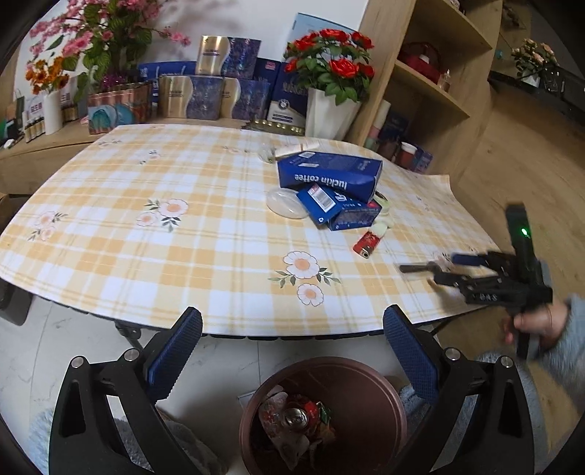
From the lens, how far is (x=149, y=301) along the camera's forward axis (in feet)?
0.520

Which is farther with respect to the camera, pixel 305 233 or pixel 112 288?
pixel 305 233

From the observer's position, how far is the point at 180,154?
0.362 m

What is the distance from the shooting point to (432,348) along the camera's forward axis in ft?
0.223

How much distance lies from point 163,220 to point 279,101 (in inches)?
29.29

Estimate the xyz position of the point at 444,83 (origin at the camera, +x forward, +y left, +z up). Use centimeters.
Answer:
(54.0, -58.5, 60.6)

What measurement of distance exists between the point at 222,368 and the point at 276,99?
3.090 ft

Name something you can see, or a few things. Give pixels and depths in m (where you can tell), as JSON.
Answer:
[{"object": "brown bin", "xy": [380, 413], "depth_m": 0.288}, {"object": "red tube", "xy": [368, 243], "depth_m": 0.283}, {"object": "clear lid", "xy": [283, 203]}, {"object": "spork", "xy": [415, 269], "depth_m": 0.286}, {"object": "checked tablecloth", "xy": [165, 249], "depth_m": 0.203}]

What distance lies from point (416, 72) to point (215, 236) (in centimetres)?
74.0

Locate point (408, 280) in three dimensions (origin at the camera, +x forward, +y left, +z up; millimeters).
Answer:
(264, -154, -50)

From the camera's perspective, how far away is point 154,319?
0.149 m

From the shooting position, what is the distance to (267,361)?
0.600 m

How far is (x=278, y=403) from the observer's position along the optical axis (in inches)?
14.07

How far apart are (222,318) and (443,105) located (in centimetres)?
109.1

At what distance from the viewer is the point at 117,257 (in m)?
0.176

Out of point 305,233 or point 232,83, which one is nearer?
point 305,233

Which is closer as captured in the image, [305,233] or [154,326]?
[154,326]

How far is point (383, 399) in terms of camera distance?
290 millimetres
